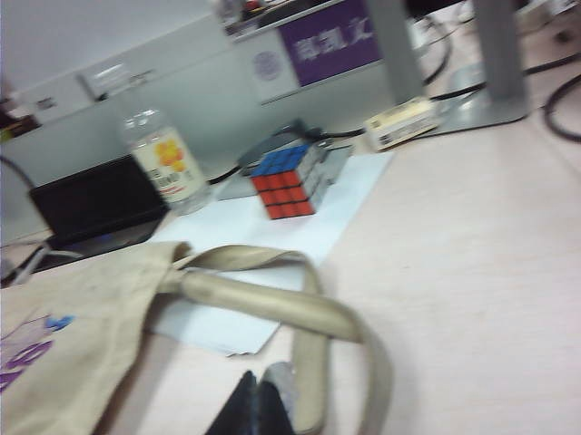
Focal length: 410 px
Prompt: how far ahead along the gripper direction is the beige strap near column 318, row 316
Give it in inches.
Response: 6.1 in

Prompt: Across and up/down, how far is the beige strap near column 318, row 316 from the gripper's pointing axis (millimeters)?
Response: right by 22 mm, down by 136 mm

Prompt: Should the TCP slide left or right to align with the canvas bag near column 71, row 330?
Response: left

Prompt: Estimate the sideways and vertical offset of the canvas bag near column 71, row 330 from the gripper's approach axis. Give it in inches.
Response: left by 7.6 in, down by 7.7 in

